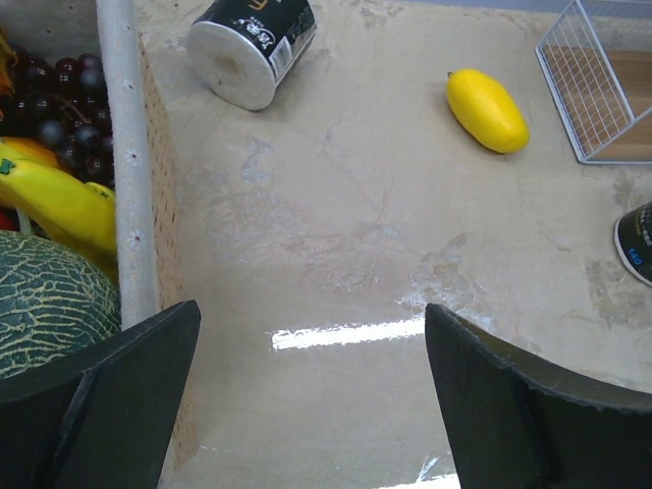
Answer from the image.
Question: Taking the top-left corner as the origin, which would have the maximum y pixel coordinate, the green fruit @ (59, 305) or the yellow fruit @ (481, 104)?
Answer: The green fruit

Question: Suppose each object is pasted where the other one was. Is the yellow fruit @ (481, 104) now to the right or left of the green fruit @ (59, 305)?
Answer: Left

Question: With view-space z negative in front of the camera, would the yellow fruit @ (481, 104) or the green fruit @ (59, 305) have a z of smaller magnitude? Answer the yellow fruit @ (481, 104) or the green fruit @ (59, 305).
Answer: The green fruit

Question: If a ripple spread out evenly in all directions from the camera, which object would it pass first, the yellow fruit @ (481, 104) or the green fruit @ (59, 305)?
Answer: The green fruit

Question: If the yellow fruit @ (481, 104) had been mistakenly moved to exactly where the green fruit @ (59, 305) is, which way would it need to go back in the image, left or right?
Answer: Right

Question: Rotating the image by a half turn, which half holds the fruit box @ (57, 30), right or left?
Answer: Right

